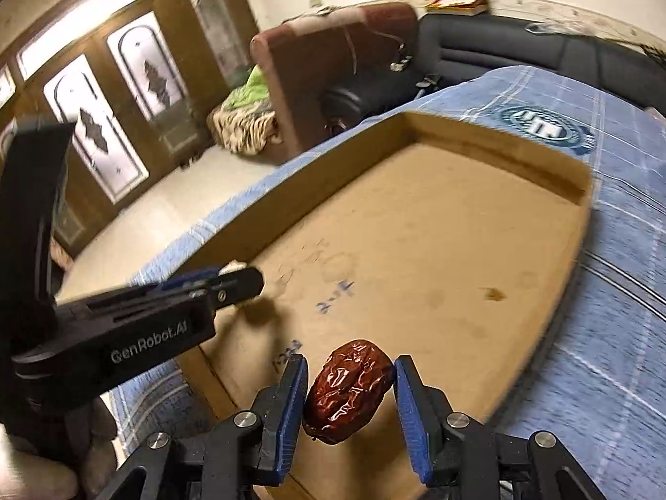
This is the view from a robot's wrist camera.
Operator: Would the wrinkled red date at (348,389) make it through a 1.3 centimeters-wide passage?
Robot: No.
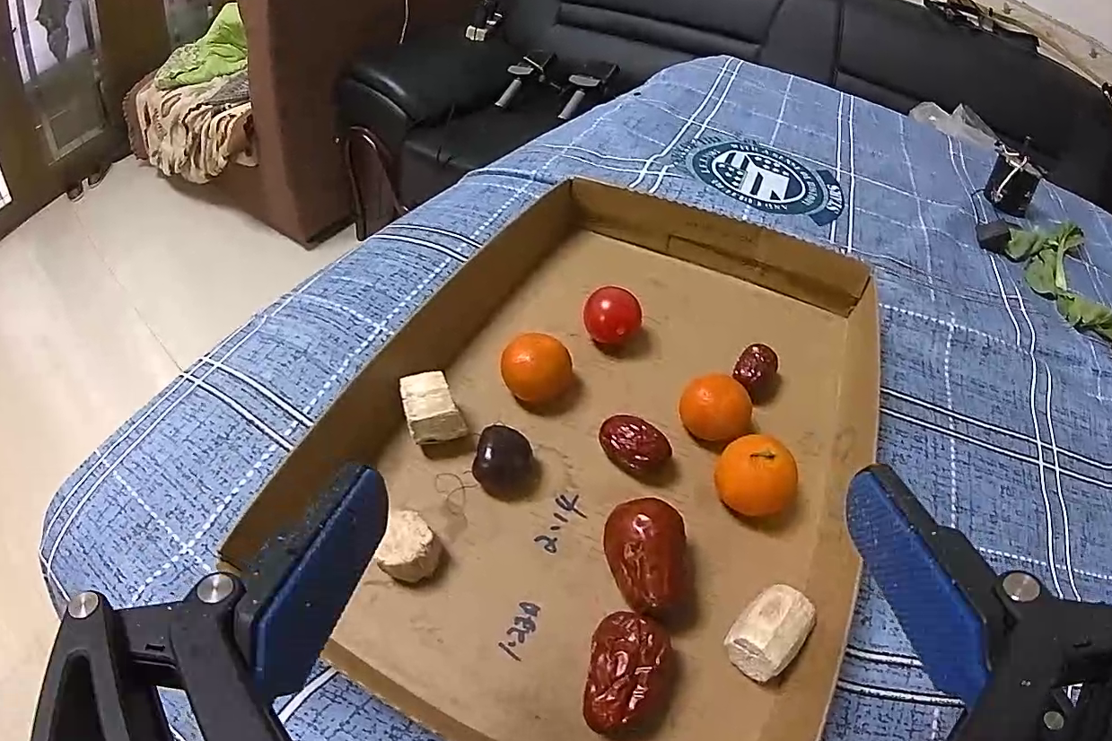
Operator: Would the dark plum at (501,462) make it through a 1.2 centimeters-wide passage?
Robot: No.
